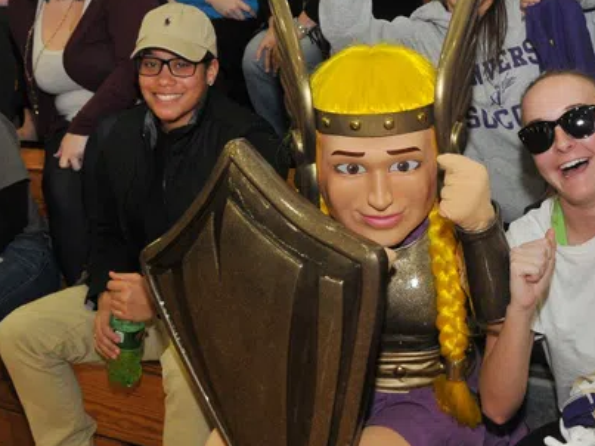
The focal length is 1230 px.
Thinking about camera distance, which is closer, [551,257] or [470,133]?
[551,257]

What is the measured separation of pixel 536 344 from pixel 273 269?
3.32 feet

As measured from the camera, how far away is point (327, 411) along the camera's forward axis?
2086 millimetres

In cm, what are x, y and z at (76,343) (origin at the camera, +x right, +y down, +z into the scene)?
(-57, 31, 319)

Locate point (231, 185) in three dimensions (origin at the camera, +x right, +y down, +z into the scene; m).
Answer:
(-0.12, -0.07, 2.16)

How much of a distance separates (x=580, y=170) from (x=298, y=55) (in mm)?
561

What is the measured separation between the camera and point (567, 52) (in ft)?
9.19

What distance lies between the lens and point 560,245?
2314 millimetres

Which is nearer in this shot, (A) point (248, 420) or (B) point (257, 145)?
(A) point (248, 420)

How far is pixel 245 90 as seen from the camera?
401cm

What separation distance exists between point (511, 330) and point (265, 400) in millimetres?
448

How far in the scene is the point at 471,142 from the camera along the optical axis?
3.01m

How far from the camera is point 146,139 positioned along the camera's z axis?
308 centimetres

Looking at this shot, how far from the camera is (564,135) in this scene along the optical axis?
2.17 m

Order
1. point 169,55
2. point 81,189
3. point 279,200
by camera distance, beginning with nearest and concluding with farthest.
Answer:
1. point 279,200
2. point 169,55
3. point 81,189

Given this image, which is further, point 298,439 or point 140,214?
point 140,214

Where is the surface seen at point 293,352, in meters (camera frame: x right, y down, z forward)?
(-0.01, 0.22, 2.11)

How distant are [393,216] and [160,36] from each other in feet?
3.04

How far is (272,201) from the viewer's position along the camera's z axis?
82.6 inches

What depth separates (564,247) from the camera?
7.54 ft

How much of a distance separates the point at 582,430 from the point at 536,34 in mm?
1035

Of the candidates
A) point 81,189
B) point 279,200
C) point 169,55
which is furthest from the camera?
point 81,189

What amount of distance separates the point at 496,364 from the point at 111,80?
1.80m
